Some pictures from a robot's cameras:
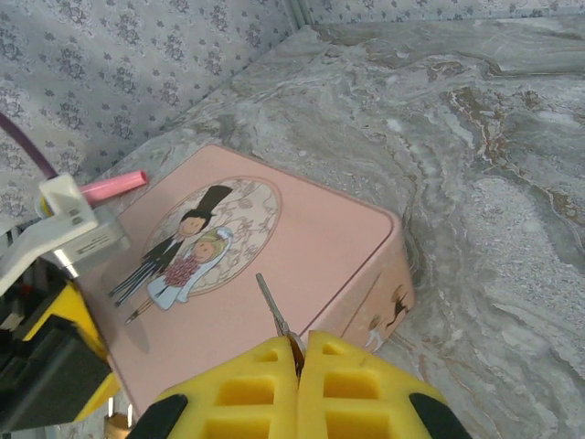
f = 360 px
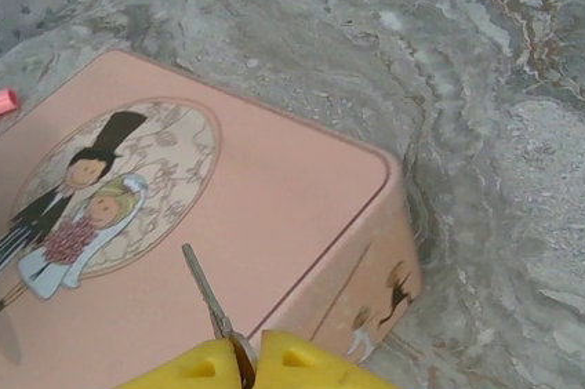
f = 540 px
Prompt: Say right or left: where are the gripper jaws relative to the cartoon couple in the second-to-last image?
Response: Right.

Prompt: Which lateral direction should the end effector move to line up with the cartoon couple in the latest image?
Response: Left.

